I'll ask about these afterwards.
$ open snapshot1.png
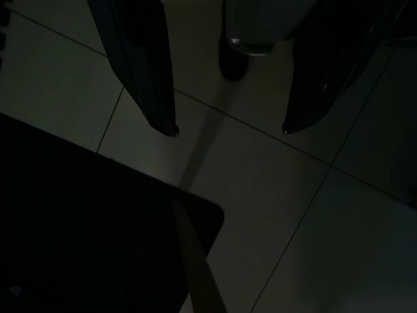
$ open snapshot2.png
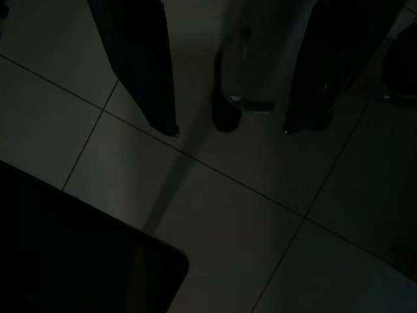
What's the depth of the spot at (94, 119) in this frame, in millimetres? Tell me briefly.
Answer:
The range from the camera to the spot at (94, 119) is 666 mm.
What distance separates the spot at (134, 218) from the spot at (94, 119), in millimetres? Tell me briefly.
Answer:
The estimated distance from the spot at (94, 119) to the spot at (134, 218) is 275 mm.
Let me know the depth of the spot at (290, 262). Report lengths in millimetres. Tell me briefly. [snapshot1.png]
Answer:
Looking through the camera, the spot at (290, 262) is about 796 mm away.
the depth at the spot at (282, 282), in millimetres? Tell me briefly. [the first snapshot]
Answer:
In camera coordinates, the spot at (282, 282) has a depth of 810 mm.
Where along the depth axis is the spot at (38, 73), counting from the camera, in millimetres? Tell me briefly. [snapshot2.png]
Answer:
The camera is separated from the spot at (38, 73) by 664 mm.
